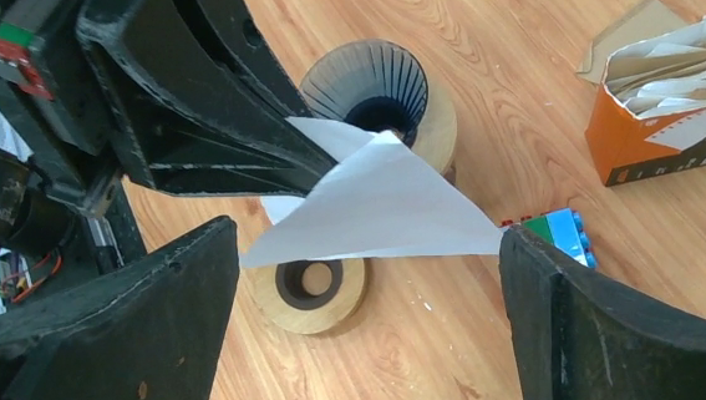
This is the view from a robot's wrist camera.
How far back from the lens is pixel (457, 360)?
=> About 44.4 centimeters from the camera.
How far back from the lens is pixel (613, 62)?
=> About 35.3 centimeters from the camera.
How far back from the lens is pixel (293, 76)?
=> About 57.7 centimeters from the camera.
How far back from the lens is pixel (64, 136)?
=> About 15.1 centimeters from the camera.
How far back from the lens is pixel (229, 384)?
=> About 49.0 centimeters from the camera.
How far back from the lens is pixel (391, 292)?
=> About 47.6 centimeters from the camera.
